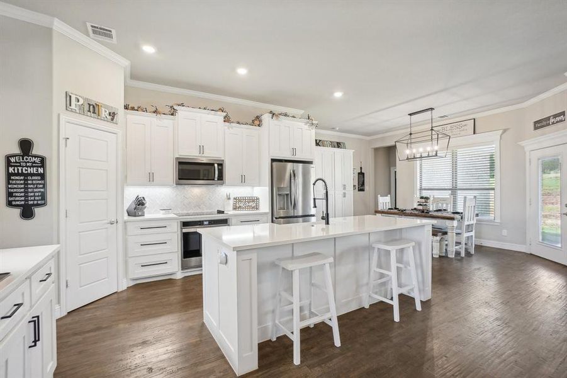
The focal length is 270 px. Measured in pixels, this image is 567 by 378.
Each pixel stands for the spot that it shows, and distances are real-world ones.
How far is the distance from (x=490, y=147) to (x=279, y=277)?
5.94 metres

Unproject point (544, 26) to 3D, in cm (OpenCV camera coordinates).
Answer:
(268, -167, 273)

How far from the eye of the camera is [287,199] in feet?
15.8

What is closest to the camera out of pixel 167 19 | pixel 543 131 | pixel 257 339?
pixel 257 339

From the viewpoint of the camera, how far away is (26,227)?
253 centimetres

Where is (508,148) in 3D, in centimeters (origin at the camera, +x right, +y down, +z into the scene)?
(460, -82, 545)

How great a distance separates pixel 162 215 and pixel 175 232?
345 millimetres

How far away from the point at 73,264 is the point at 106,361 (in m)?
1.38

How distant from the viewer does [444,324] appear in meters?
2.51

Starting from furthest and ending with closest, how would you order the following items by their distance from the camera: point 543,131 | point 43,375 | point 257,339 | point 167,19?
point 543,131, point 167,19, point 257,339, point 43,375

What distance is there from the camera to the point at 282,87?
4352mm

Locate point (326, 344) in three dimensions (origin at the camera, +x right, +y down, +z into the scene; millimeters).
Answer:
(352, 1282, 2189)

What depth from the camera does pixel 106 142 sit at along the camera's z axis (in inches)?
128

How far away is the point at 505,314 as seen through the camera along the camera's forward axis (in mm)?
2695

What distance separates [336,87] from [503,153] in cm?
395

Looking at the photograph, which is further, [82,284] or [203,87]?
[203,87]

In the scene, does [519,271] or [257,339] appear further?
[519,271]

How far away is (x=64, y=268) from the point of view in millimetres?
2793

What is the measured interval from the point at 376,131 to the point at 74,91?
701 centimetres

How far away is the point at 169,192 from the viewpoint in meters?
4.36

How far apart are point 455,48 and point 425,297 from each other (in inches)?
116

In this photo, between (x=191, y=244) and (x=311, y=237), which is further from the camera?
(x=191, y=244)

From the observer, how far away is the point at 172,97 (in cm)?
441
